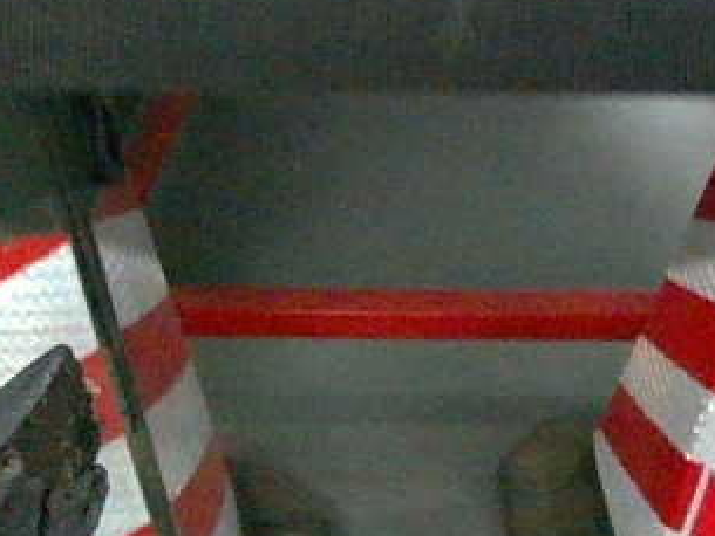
* **distance camera to the spot at pixel (662, 15):** 16.7 cm.
* **range the spot at pixel (87, 352) to the spot at pixel (312, 511):** 42.3 cm.
* **distance between the spot at pixel (33, 246) and the spot at pixel (662, 15):** 39.0 cm.
* **distance from camera to the spot at pixel (629, 52):** 17.3 cm.
* **direct distance the spot at pixel (608, 3)–the spot at pixel (629, 52):** 1.2 cm.
* **the spot at pixel (608, 3) depth (from camera):** 16.6 cm.
* **deeper of the spot at pixel (87, 352) and the spot at pixel (312, 511):** The spot at pixel (312, 511).
* **nearer to lens (the spot at pixel (704, 8) / the spot at pixel (33, 246)):** The spot at pixel (704, 8).
